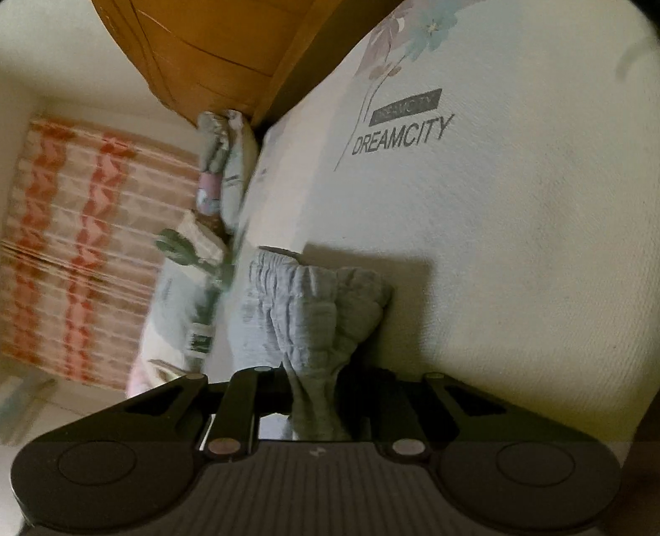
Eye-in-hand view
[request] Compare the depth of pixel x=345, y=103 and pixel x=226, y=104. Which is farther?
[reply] pixel x=226, y=104
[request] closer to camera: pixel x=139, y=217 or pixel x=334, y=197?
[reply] pixel x=334, y=197
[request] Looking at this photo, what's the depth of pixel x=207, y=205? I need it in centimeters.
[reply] 103.6 centimetres
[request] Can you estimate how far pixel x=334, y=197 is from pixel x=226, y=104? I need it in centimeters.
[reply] 83.1 centimetres
